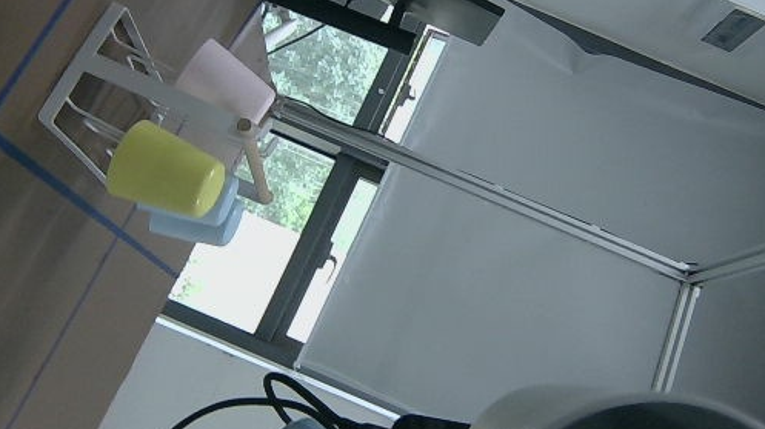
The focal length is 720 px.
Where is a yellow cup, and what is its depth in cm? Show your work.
Location: (160, 172)
Edge pixels: (115, 150), (216, 200)
Span in pixels = √((216 - 115)² + (200 - 150)²) = 113 px
Real span ≈ 9.6 cm
Distance from the camera = focal length · real span / span in pixels = 720 · 9.6 / 113 = 61.2 cm
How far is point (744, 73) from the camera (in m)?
2.909
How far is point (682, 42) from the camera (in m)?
2.873
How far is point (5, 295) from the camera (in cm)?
70.3
